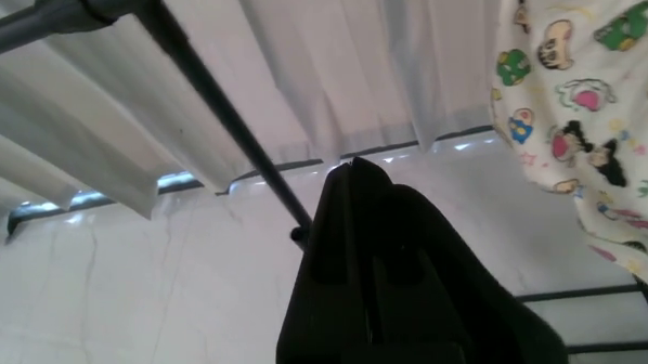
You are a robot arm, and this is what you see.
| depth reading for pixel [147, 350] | 4.4 feet |
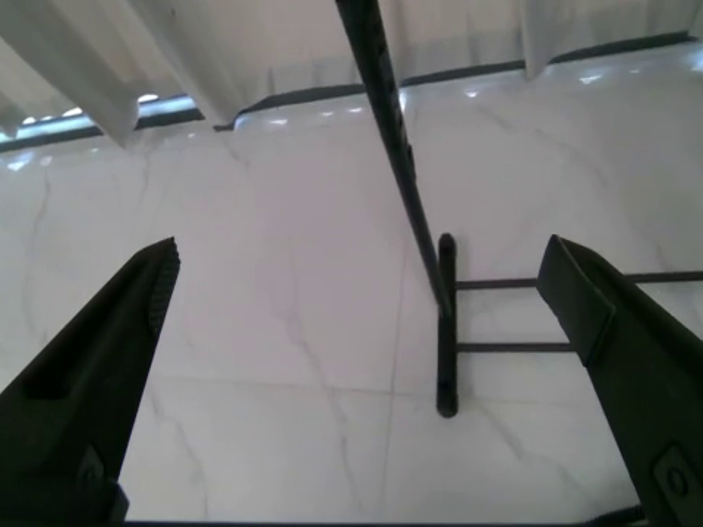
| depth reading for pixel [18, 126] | 5.8 feet |
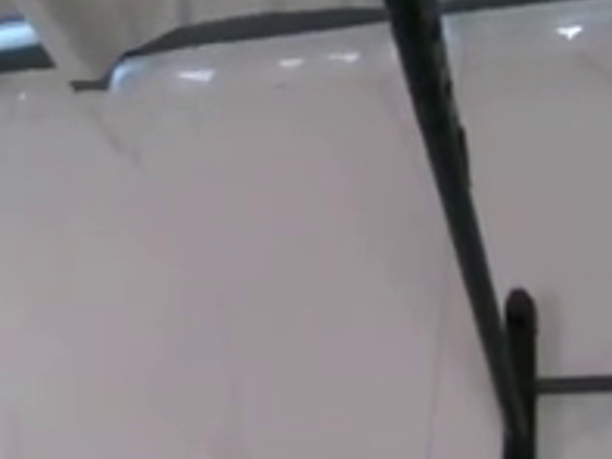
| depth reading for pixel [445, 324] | 4.2 feet |
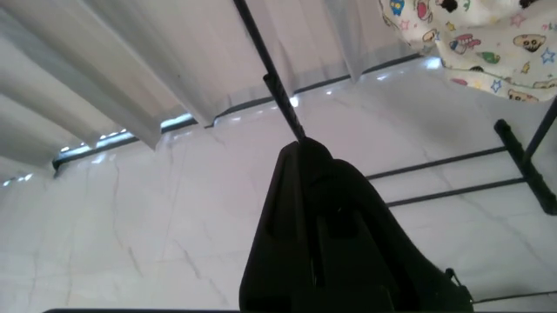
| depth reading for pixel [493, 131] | 3.8 feet |
